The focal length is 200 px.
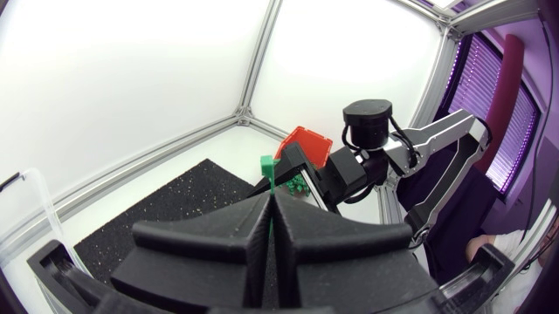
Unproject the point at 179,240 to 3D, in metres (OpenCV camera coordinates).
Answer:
(-0.020, 0.022, 0.037)

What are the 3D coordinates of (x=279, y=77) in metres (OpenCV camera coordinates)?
(0.037, -0.280, 0.817)

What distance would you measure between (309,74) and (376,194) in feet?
1.834

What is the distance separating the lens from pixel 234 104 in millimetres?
862

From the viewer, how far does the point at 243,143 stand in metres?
0.756

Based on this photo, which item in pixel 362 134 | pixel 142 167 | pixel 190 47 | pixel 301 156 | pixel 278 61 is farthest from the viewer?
pixel 278 61

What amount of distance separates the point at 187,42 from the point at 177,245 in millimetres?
552

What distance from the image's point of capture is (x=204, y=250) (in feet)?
0.124

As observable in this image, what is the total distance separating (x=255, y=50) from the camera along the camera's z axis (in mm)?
779

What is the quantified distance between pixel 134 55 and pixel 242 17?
0.421 meters

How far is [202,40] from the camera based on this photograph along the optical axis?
50.0 centimetres

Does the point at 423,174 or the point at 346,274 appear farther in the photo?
the point at 423,174

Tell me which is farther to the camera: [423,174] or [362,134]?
[423,174]

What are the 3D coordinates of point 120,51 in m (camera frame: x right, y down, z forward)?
(-0.313, -0.189, 0.288)

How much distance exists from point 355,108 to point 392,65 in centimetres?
57.3

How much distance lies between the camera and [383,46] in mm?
609

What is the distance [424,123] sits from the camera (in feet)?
1.993

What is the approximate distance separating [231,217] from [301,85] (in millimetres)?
792

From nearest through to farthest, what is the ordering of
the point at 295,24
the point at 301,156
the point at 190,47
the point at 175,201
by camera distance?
1. the point at 301,156
2. the point at 175,201
3. the point at 190,47
4. the point at 295,24

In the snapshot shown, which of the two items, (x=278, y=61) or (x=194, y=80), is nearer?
(x=194, y=80)

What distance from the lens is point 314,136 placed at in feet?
2.333

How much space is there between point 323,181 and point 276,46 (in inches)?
27.85

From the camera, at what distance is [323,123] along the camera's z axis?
2.672 ft
